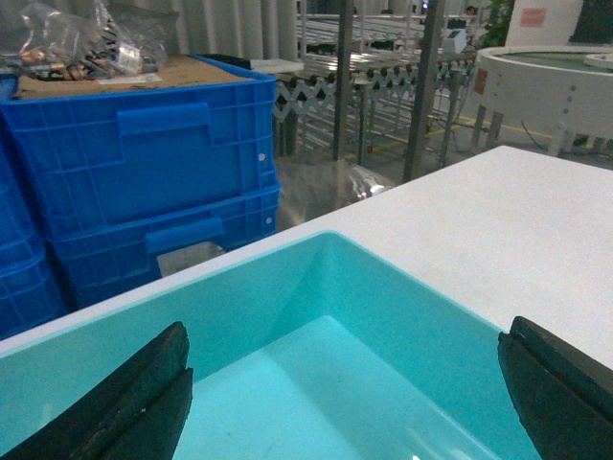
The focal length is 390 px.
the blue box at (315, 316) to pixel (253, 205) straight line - 25.7 centimeters
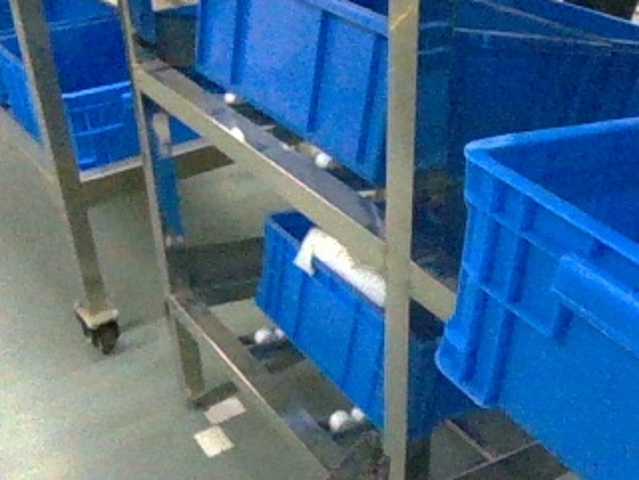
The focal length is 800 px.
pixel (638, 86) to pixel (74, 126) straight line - 96.7 centimeters
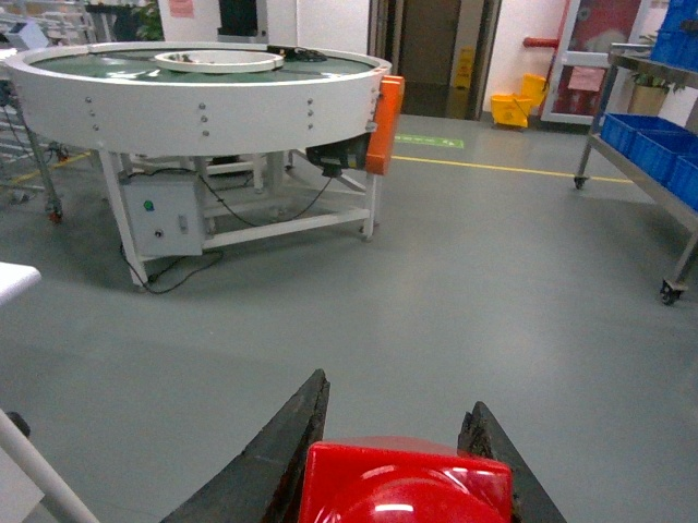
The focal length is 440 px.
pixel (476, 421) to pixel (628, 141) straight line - 296.1 centimeters
